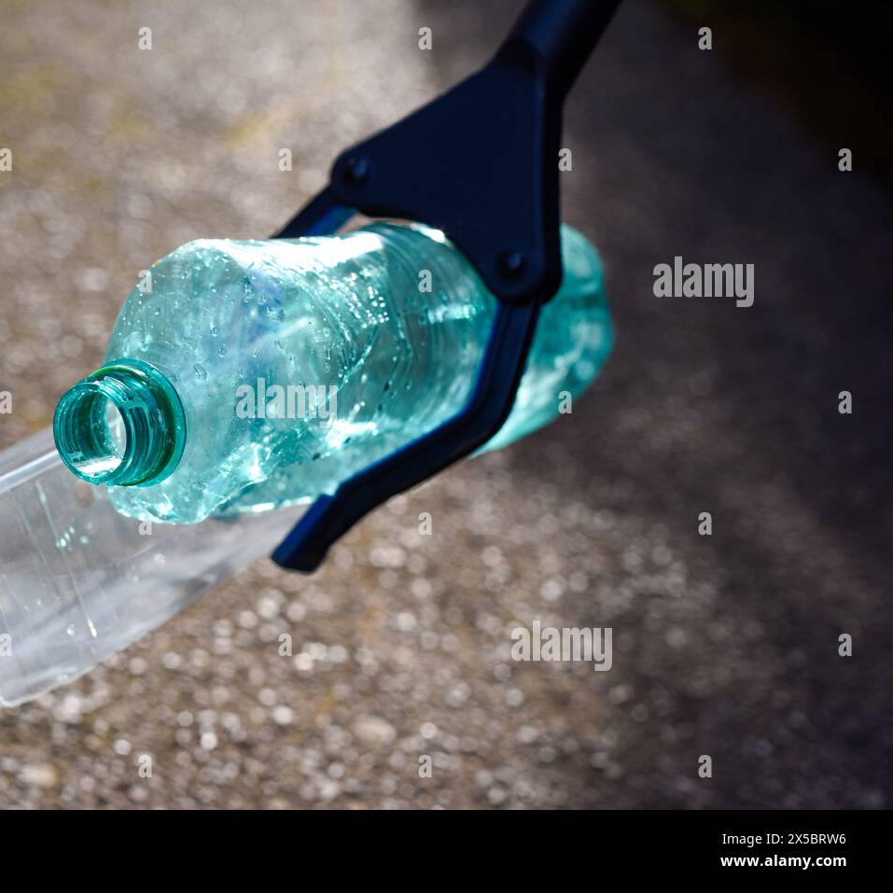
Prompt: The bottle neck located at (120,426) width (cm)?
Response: roughly 3.0 cm

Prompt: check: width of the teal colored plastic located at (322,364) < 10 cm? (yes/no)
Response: yes

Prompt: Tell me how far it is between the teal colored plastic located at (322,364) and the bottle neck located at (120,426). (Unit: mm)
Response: roughly 55 mm

